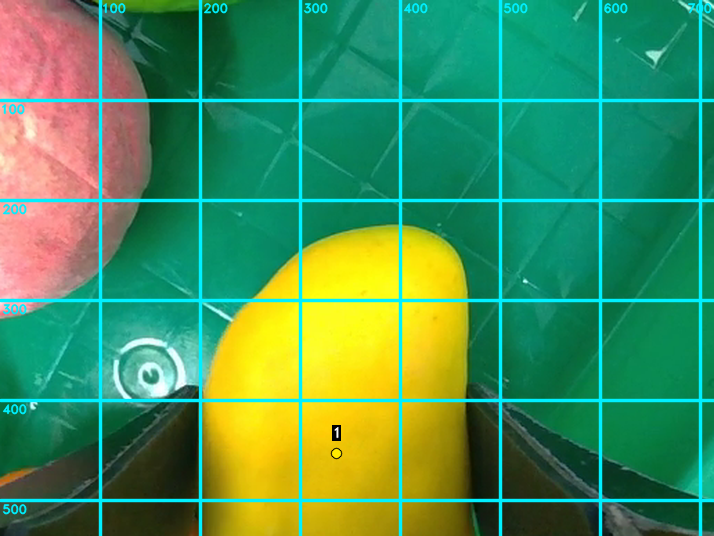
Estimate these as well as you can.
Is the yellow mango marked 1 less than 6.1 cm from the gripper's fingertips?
Yes
